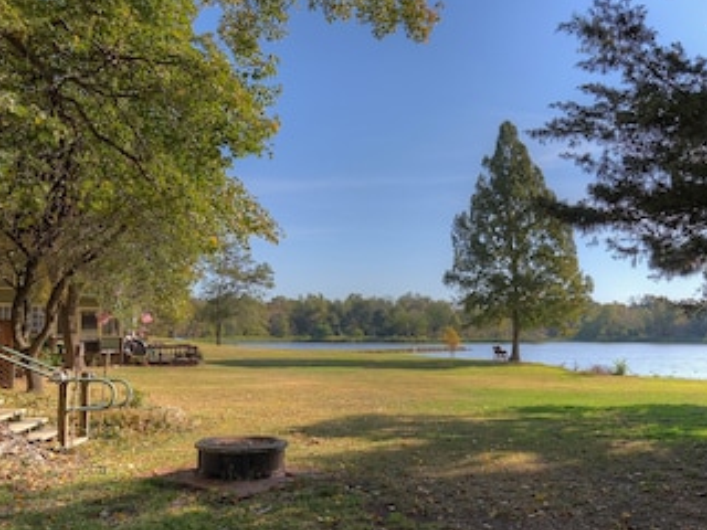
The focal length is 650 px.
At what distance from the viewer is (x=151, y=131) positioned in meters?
7.90

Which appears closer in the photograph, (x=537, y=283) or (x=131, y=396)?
(x=131, y=396)

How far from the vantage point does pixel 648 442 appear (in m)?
10.4

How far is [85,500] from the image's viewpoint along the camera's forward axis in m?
7.33

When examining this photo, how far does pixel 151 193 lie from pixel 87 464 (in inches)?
151

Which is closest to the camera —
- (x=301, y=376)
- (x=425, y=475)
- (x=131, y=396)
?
(x=425, y=475)

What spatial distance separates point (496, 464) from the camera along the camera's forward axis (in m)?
9.02

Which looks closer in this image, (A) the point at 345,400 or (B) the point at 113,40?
(B) the point at 113,40

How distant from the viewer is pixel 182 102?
25.8ft

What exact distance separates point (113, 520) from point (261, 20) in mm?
7667

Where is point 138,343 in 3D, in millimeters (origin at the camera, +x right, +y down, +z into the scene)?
(-11479, 4425, 37069)

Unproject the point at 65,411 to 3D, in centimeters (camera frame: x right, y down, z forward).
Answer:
(-427, 226, 1031)

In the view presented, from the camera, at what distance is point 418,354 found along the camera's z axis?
158 feet

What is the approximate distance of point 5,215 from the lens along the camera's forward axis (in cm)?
1529

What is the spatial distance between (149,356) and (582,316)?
79.6ft

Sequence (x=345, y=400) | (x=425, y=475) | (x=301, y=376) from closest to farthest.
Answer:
(x=425, y=475) → (x=345, y=400) → (x=301, y=376)

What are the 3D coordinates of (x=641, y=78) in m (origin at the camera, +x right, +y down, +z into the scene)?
(3.07, -1.96, 6.68)

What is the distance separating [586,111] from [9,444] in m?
8.88

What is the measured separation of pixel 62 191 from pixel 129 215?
2.99 meters

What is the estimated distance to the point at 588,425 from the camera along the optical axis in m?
12.7

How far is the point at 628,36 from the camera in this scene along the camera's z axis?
263 inches

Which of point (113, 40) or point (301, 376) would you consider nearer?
point (113, 40)

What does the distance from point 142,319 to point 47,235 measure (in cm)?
2989
